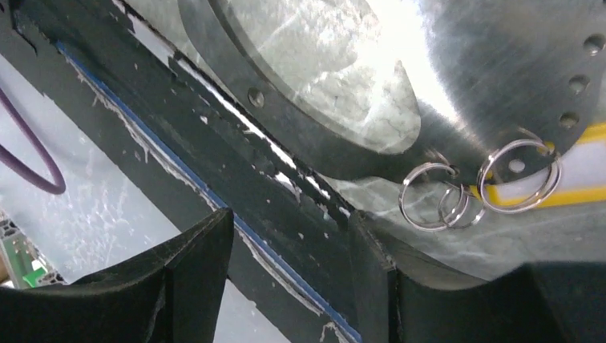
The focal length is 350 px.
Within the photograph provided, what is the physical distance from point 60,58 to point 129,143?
7.4 centimetres

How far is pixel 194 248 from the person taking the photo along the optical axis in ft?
0.319

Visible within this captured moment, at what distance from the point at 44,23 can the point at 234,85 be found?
6.37 inches

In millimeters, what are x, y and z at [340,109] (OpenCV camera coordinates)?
(14, -24, 135)

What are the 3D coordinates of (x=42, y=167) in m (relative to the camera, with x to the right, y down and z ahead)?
(-0.262, -0.004, 0.348)

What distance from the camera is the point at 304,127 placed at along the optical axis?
149 mm

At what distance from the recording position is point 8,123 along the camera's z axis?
1.151ft

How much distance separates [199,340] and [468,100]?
109 millimetres

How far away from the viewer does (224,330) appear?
27.5cm

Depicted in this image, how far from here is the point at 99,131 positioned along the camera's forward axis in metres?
0.244

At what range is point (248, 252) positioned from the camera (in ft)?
0.673

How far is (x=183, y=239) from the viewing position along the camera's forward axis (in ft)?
0.345

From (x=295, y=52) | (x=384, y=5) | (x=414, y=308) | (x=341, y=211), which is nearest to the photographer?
(x=414, y=308)

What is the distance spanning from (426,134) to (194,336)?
97 millimetres

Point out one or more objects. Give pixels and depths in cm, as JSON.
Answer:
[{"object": "black rail", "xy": [159, 118], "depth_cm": 20.2}]

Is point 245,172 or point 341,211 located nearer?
point 341,211

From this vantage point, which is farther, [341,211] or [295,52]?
[341,211]

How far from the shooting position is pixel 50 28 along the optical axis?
0.224 metres
